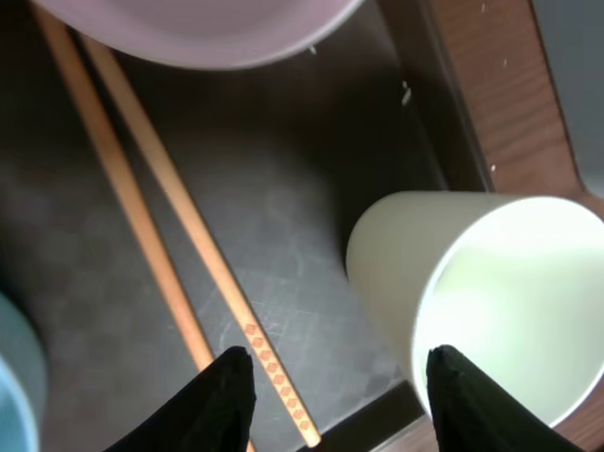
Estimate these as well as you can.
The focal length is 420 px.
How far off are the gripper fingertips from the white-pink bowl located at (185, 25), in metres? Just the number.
0.128
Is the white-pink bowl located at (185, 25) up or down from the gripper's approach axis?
up
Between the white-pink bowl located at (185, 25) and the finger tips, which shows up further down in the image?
the finger tips
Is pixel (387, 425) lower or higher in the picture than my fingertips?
lower
